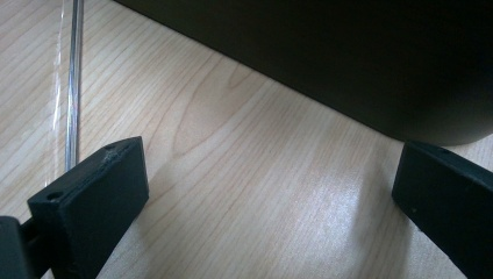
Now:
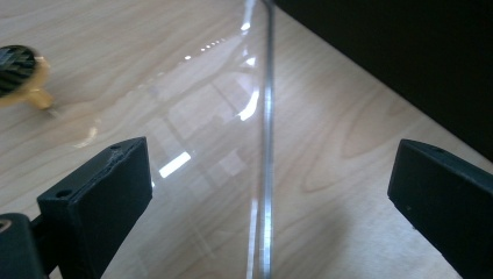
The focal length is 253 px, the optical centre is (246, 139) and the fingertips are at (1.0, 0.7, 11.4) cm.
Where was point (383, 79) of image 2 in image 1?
[220, 50]
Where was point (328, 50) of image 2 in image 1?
[153, 29]
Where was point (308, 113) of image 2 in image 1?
[138, 101]
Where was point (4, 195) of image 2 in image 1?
out of view
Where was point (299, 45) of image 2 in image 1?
[116, 31]
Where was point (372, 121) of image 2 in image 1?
[209, 100]
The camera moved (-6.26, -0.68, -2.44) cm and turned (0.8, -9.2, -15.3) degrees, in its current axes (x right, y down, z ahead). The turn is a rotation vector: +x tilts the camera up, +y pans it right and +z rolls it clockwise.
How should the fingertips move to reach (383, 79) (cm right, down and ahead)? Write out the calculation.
Same point in image 1: (220, 50)
Lens distortion: small
Corrected for the turn = (220, 50) rotated by (-0.8, 9.2, 15.3) degrees = (284, 55)
Disparity in x = 284 − 383 = -99 px
Pixels from centre = 284 − 246 = 38 px
Depth = (focal length × move right − pixels from centre × move ahead) / disparity = (253 × (-6.26) − 38 × (-2.44)) / (-99) = (-1583.78 − (-92.72)) / (-99) = -1491.06 / (-99) = 15.1 cm
Right of the camera = (x − centre x) × depth / focal length = (383 − 246) × 15.1 / 253 = 8.2 cm
Down from the camera = (y − centre y) × depth / focal length = (79 − 139) × 15.1 / 253 = -3.6 cm
Offset = (right, down, depth) − fingertips = (8.2, -3.6, 15.1) − (1.0, 0.7, 11.4) = (7.2, -4.3, 3.7) cm
Is that point where the fingertips would close? no
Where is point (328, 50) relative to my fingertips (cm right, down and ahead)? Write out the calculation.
Same point in image 1: (153, 29)
Lens distortion: small
Corrected for the turn = (153, 29) rotated by (-0.8, 9.2, 15.3) degrees = (227, 22)
Disparity in x = 227 − 328 = -101 px
Pixels from centre = 227 − 246 = -19 px
Depth = (focal length × move right − pixels from centre × move ahead) / disparity = (253 × (-6.26) − (-19) × (-2.44)) / (-101) = (-1583.78 − 46.36) / (-101) = -1630.14 / (-101) = 16.1 cm
Right of the camera = (x − centre x) × depth / focal length = (328 − 246) × 16.1 / 253 = 5.2 cm
Down from the camera = (y − centre y) × depth / focal length = (50 − 139) × 16.1 / 253 = -5.7 cm
Offset = (right, down, depth) − fingertips = (5.2, -5.7, 16.1) − (1.0, 0.7, 11.4) = (4.2, -6.4, 4.7) cm
Is that point where the fingertips would close? no
